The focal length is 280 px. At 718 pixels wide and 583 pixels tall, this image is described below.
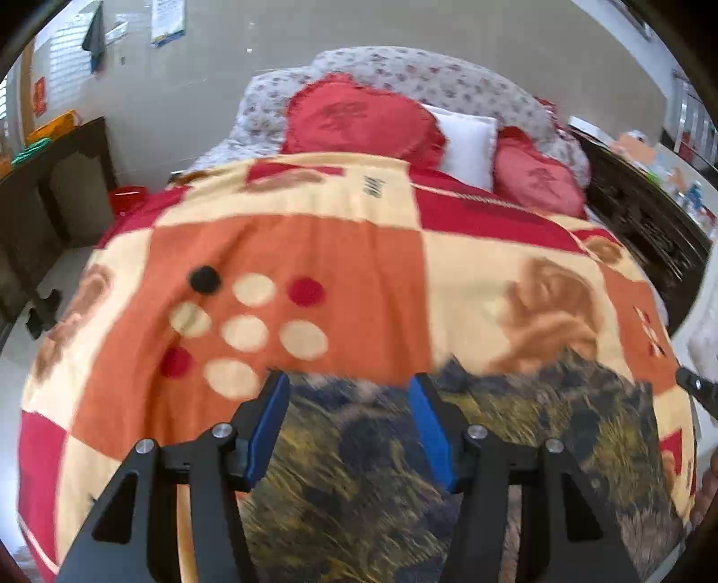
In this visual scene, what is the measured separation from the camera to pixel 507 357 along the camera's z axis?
0.710 feet

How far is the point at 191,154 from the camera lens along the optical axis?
97.9 centimetres

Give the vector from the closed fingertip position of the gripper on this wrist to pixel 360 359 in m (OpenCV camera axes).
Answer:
(0.010, 0.007, 0.077)

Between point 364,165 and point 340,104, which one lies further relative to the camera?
point 340,104

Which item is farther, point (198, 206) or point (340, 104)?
point (340, 104)

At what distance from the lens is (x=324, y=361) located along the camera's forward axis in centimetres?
20.4

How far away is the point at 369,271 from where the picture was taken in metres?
0.238

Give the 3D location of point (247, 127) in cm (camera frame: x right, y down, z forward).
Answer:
(-30.8, -55.1, 67.7)

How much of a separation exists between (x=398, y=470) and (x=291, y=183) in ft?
1.046

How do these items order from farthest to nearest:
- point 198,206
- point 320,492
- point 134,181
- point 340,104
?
point 134,181, point 340,104, point 198,206, point 320,492

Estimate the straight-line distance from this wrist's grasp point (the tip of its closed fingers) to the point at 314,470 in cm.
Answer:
6.5

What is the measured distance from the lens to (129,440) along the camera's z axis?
0.128 meters

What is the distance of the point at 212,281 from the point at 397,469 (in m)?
0.207

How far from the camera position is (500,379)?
202 mm

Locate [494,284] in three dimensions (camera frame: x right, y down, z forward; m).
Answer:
(0.143, -0.021, 0.239)

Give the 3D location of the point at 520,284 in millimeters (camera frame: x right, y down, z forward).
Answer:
(175, -22, 237)

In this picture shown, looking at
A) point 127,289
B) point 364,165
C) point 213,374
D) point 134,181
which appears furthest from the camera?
point 134,181

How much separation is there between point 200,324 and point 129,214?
25.7cm

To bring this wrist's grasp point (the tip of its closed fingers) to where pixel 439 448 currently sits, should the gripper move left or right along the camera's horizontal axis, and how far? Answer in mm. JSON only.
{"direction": "right", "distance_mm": 29}

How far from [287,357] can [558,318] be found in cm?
26.5

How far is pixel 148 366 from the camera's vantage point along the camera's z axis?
0.536ft

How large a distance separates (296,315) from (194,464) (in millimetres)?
167

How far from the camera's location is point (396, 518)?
5.02 inches

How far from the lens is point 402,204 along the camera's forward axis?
11.86 inches

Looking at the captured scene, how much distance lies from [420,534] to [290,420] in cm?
11.2

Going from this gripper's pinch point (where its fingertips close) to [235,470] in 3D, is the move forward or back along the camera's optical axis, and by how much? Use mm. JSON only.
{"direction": "back", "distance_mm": 71}
